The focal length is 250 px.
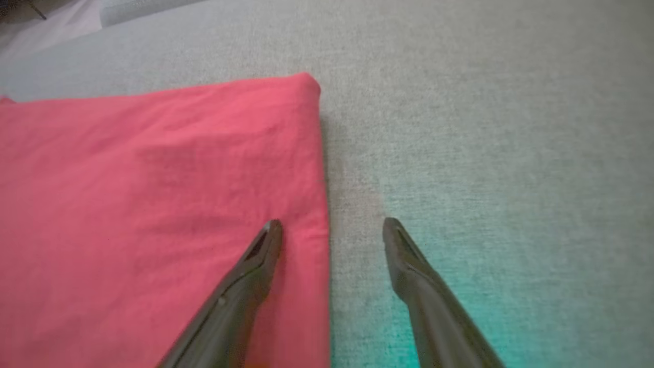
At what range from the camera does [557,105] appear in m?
0.143

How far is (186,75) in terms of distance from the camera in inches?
8.03

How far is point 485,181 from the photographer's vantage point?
0.127 meters

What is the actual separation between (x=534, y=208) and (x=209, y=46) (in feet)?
0.862

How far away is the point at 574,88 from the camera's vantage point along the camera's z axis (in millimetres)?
147

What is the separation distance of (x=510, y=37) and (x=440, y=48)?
4.9cm

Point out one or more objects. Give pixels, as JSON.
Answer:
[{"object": "cushion", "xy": [333, 223]}]

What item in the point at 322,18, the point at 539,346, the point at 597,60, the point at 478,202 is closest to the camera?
the point at 539,346

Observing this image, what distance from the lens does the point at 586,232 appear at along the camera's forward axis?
0.110m

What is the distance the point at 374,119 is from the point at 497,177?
0.238 ft

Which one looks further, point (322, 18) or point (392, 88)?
point (322, 18)

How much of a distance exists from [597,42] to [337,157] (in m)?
0.198

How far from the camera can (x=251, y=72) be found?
195mm

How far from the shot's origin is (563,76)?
0.501ft

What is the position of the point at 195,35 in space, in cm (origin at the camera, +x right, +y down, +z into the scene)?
(-12.4, -14.0, 23.5)

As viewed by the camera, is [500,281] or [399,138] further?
[399,138]

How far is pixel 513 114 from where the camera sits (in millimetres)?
143

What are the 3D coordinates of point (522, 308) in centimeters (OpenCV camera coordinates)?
(7.9, 5.1, 10.1)
